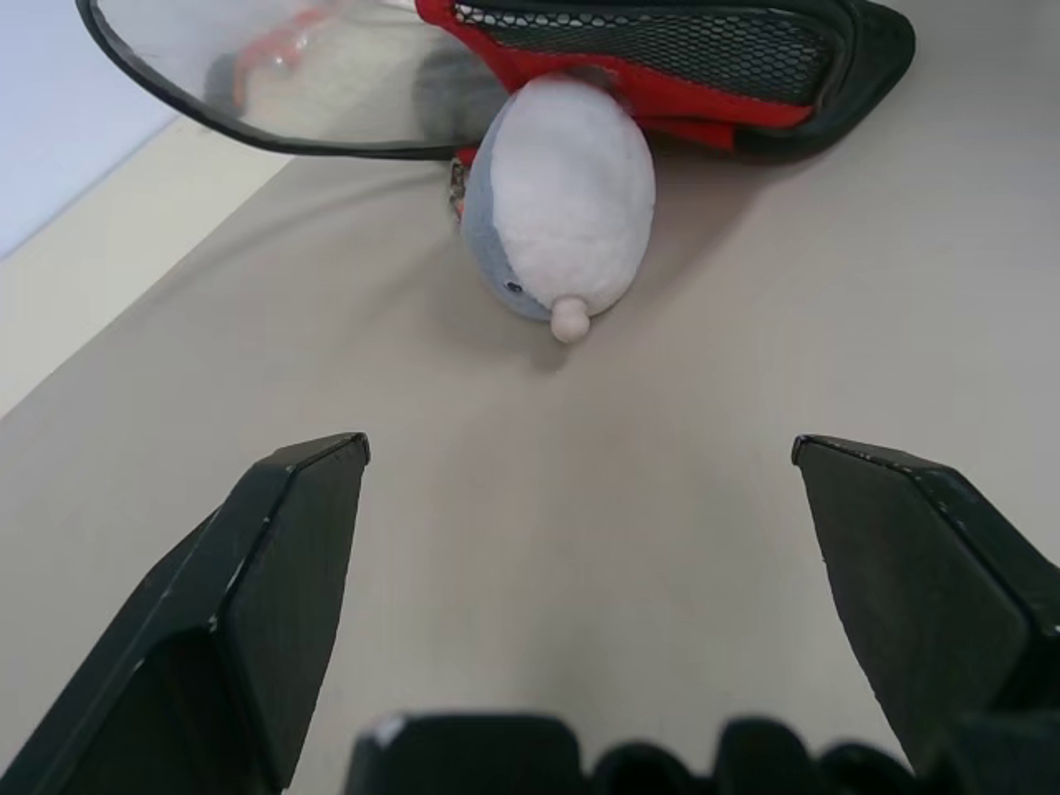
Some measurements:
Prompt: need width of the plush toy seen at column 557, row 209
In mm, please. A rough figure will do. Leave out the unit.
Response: 67

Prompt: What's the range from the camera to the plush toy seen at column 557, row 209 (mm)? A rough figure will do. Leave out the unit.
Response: 207

